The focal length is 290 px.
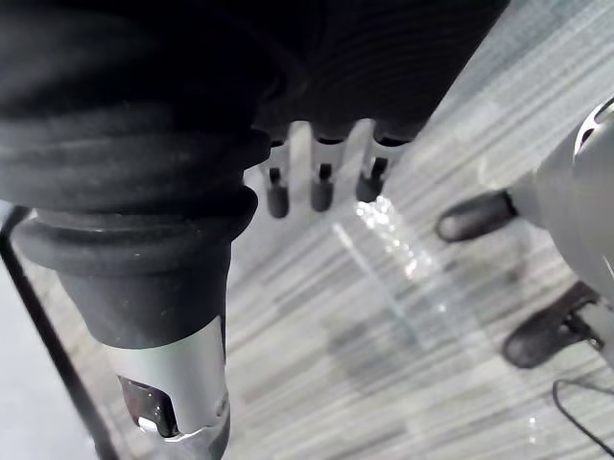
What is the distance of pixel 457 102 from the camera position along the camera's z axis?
50.7 centimetres

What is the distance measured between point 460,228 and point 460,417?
36.5cm

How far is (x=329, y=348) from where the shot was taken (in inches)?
25.45

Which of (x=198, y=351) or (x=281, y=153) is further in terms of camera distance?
(x=281, y=153)

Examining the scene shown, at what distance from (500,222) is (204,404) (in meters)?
0.552

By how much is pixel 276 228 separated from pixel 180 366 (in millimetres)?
583

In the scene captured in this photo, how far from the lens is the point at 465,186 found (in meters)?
0.514

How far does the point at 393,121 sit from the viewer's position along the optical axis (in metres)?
0.103

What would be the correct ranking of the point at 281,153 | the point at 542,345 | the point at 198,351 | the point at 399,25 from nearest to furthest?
the point at 399,25 → the point at 198,351 → the point at 281,153 → the point at 542,345

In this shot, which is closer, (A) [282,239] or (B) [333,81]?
(B) [333,81]

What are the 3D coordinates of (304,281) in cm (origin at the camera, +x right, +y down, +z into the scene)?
(0.6, 9.7, 65.2)

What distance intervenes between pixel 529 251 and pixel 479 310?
5.11 inches

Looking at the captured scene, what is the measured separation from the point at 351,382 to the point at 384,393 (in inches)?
2.72

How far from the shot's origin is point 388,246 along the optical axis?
22.54 inches

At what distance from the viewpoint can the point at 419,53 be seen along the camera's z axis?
0.062m

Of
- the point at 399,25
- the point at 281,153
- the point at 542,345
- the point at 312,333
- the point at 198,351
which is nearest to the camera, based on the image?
the point at 399,25

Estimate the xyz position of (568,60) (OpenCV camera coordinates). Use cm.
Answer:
(41.6, -27.6, 45.4)

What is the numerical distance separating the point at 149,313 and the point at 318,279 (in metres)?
0.578

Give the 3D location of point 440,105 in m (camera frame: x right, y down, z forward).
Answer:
(0.242, -0.230, 0.516)

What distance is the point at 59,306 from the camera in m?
0.990

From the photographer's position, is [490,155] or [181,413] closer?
[181,413]

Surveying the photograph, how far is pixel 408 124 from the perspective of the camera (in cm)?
10.9

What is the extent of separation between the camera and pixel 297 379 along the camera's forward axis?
2.230 ft
